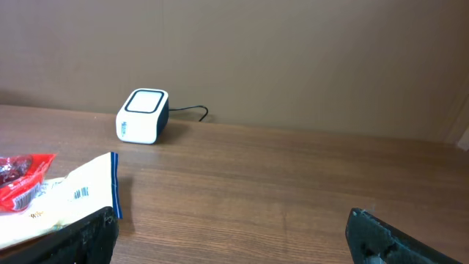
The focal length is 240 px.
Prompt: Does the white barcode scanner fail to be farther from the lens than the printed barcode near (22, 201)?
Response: No.

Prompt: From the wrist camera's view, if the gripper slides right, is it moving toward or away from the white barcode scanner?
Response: Away from.

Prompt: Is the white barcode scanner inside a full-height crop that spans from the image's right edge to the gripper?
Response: No.

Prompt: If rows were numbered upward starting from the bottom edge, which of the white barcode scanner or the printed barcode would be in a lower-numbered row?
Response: The printed barcode.

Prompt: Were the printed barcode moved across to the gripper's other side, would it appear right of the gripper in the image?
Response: Yes.

